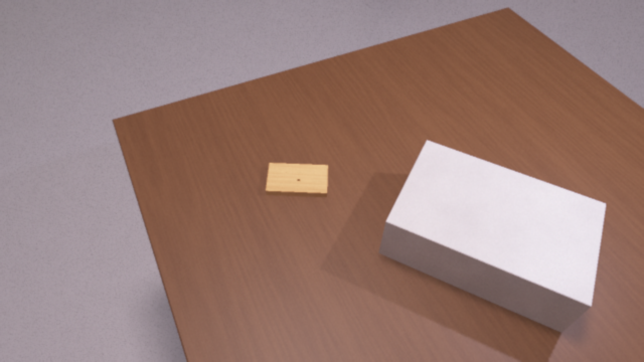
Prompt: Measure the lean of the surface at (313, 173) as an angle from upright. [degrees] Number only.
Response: 90

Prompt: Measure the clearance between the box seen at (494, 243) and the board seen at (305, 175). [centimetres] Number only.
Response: 10.0

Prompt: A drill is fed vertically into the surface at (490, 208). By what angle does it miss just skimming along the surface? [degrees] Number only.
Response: 90

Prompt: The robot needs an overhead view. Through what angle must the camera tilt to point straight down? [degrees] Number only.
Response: 39

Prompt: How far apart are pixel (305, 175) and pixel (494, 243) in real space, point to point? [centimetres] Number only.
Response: 27.5

